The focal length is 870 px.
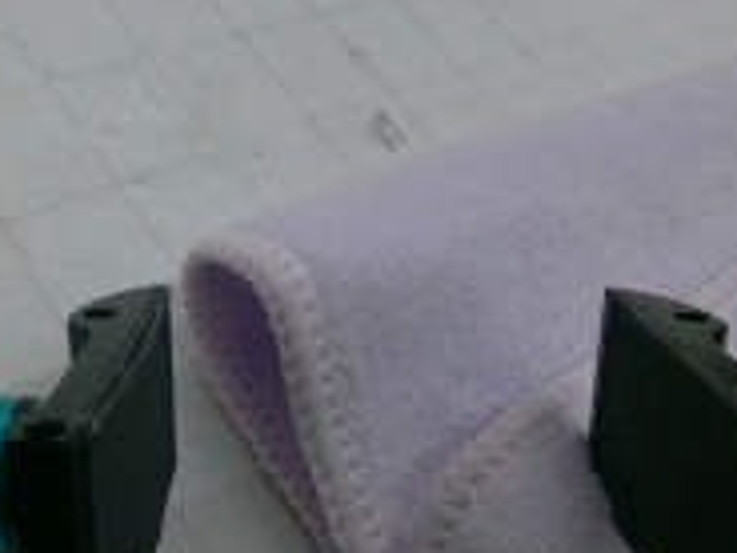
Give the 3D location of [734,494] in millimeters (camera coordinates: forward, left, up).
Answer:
(76, -31, -19)

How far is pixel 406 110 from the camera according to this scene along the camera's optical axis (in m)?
0.168

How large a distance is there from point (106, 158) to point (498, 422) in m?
0.074

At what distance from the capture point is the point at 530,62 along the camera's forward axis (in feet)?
0.626

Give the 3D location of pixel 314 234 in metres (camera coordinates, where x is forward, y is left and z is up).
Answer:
(0.111, 0.007, 0.005)

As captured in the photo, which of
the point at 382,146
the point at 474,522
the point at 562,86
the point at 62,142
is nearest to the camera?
the point at 474,522

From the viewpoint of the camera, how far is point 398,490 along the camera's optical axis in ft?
0.313

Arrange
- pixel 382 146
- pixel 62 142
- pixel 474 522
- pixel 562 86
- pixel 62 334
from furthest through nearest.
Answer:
pixel 562 86
pixel 382 146
pixel 62 142
pixel 62 334
pixel 474 522

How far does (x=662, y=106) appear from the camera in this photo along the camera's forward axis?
0.193m

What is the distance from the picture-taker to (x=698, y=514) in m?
0.082

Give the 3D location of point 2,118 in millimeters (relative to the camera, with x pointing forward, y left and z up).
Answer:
(135, 59, 25)

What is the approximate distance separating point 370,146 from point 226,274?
64 mm

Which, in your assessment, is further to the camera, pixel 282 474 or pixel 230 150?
pixel 230 150

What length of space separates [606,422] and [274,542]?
0.042 metres

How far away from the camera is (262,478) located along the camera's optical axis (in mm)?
101

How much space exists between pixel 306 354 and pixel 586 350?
0.054 m

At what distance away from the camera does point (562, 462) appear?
0.104 m

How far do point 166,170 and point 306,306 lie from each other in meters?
0.053

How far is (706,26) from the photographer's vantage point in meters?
0.224

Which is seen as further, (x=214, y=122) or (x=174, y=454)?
(x=214, y=122)

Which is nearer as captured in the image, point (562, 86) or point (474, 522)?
point (474, 522)

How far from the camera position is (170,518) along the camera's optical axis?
0.350ft

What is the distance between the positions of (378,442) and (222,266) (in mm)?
27
